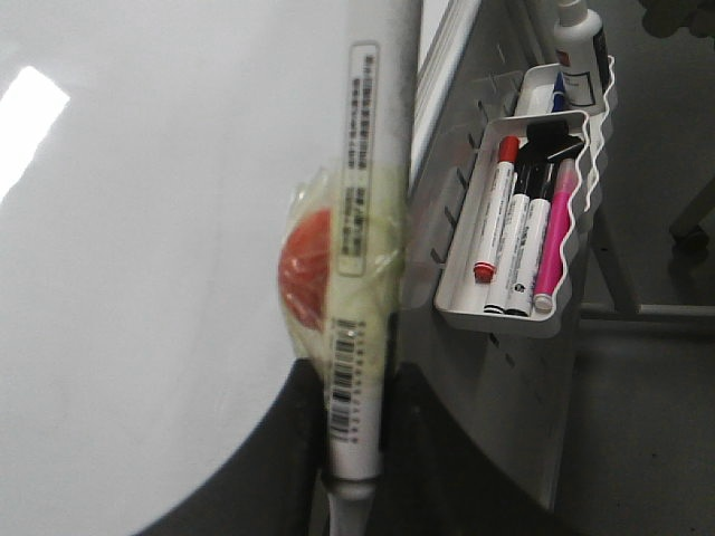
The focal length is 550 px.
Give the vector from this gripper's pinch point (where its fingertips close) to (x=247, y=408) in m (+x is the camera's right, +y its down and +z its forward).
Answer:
(-0.044, 0.031, 0.103)

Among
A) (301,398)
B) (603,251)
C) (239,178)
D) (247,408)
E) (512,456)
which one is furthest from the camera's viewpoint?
(603,251)

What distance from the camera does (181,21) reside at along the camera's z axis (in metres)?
0.286

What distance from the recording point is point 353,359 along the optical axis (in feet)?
0.333

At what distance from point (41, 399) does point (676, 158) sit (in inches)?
49.36

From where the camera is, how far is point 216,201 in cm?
25.2

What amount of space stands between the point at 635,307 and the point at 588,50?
592 mm

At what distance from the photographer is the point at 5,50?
25.2 centimetres

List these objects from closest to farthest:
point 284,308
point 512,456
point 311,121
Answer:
point 284,308, point 311,121, point 512,456

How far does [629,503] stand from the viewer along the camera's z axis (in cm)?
86.2

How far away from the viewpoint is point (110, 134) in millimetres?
250

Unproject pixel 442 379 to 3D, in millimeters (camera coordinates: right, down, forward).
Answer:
(63, 99, 409)

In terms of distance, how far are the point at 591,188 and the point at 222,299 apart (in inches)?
13.02

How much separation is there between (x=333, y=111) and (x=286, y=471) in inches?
9.48

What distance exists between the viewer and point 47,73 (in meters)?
0.254

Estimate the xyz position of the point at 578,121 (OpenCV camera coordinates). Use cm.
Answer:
(18.2, -10.3, 45.9)

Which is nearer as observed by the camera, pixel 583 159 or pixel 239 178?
pixel 239 178

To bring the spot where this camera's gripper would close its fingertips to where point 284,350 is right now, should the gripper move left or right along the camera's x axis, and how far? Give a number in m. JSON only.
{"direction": "left", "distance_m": 0.031}

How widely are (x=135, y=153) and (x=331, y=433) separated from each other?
19.3 centimetres

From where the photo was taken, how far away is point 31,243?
0.728ft

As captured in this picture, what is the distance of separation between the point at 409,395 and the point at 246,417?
0.456 feet

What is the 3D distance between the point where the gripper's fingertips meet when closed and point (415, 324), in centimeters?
27.0

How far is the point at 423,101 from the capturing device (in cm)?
31.0

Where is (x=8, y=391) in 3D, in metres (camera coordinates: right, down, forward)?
(-0.125, 0.052, 0.199)

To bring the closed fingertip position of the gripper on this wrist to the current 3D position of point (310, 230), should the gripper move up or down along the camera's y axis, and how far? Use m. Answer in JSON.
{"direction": "up", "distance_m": 0.036}

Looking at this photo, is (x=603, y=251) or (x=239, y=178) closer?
(x=239, y=178)

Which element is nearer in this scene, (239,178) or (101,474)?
(101,474)
